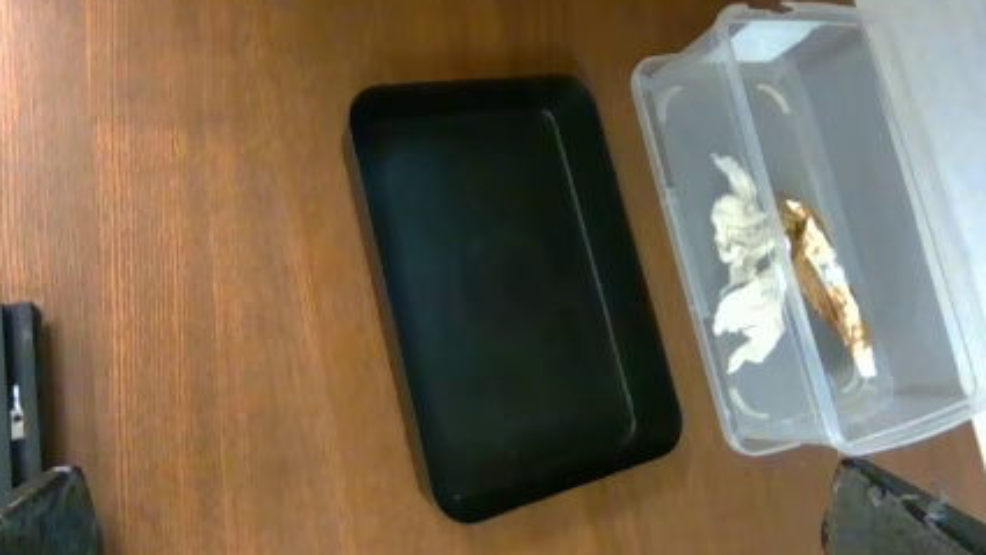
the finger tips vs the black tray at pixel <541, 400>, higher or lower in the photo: Lower.
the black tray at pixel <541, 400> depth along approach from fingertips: 14 inches.
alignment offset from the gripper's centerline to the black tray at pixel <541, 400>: Right: 2 inches, down: 10 inches.
